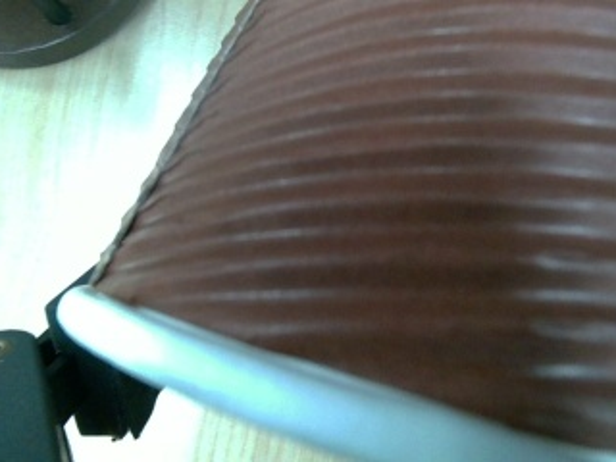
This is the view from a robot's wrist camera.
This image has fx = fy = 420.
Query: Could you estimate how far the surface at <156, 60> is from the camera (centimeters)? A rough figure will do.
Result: ~16cm.
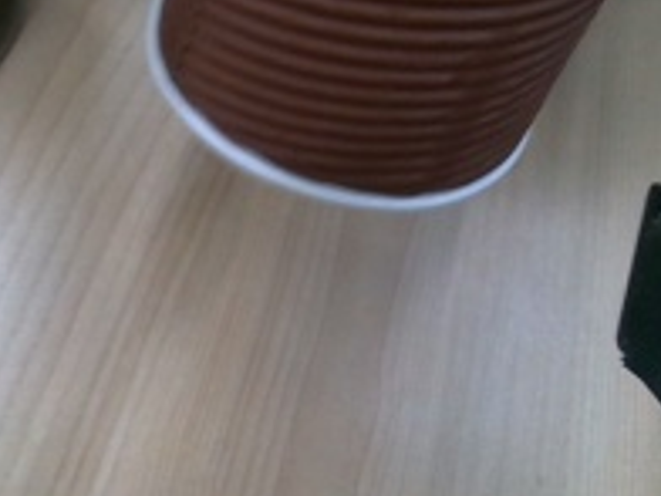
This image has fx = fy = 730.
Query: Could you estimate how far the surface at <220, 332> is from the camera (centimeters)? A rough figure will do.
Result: ~20cm.
